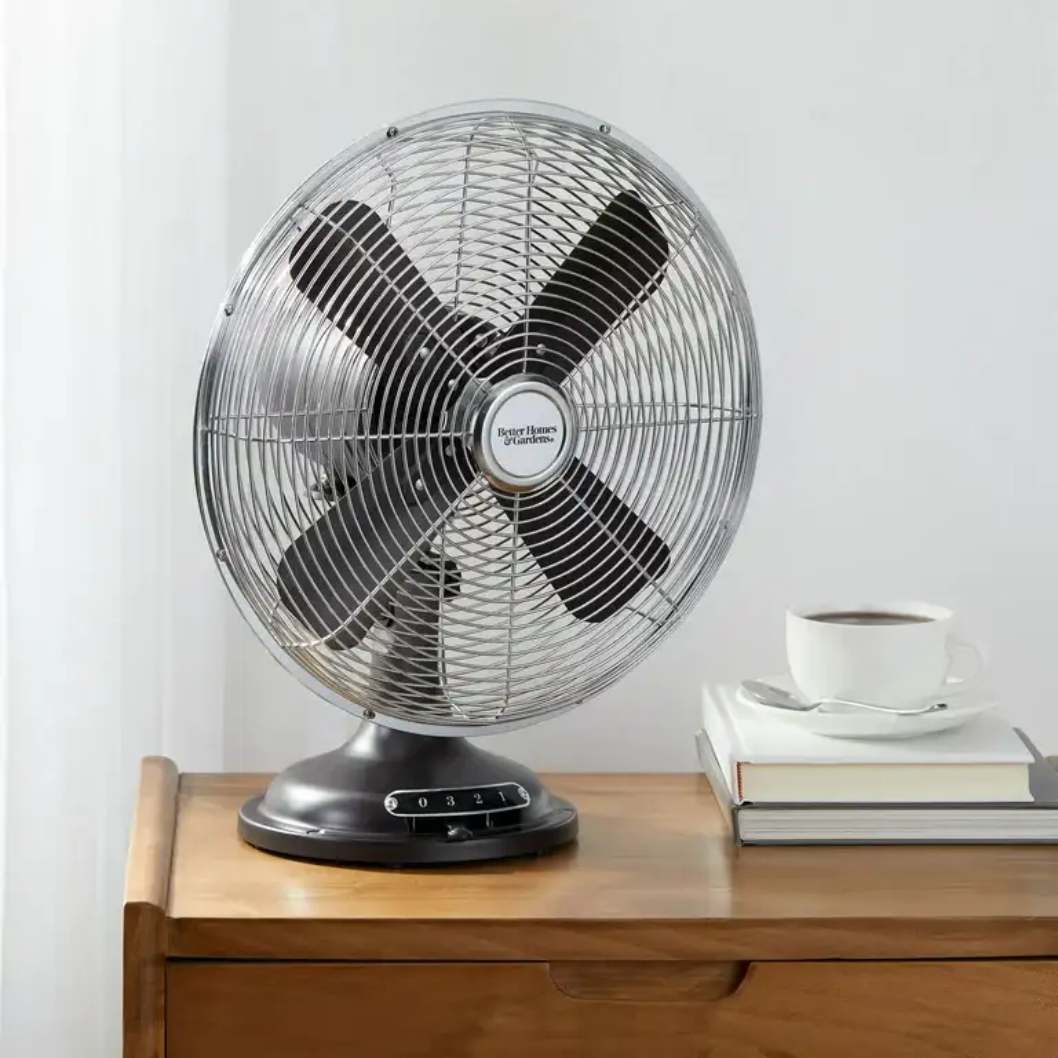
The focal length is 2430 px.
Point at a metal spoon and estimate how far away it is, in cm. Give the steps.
Location: (809, 706)
Endpoints: (743, 689), (945, 708)
Size in pixels = sqrt((945 - 743)^2 + (708 - 689)^2) = 203 px
Actual size: about 12.4 cm
Depth = focal length * actual size / size in pixels = 2430 * 12.4 / 203 = 148.4 cm
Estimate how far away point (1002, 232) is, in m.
1.676
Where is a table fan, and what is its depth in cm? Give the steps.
Location: (471, 459)
Endpoints: (378, 861), (548, 106)
Size in pixels = sqrt((548 - 378)^2 + (861 - 106)^2) = 774 px
Actual size: about 42.8 cm
Depth = focal length * actual size / size in pixels = 2430 * 42.8 / 774 = 134.4 cm
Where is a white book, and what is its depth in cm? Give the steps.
Location: (863, 762)
Endpoints: (714, 748), (1028, 773)
Size in pixels = sqrt((1028 - 714)^2 + (773 - 748)^2) = 315 px
Actual size: about 18.2 cm
Depth = focal length * actual size / size in pixels = 2430 * 18.2 / 315 = 140.4 cm
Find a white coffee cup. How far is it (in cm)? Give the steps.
Location: (876, 652)
Endpoints: (787, 646), (984, 660)
Size in pixels = sqrt((984 - 787)^2 + (660 - 646)^2) = 197 px
Actual size: about 11.7 cm
Depth = focal length * actual size / size in pixels = 2430 * 11.7 / 197 = 144.3 cm
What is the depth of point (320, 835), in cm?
133.2
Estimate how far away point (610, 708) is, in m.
1.692
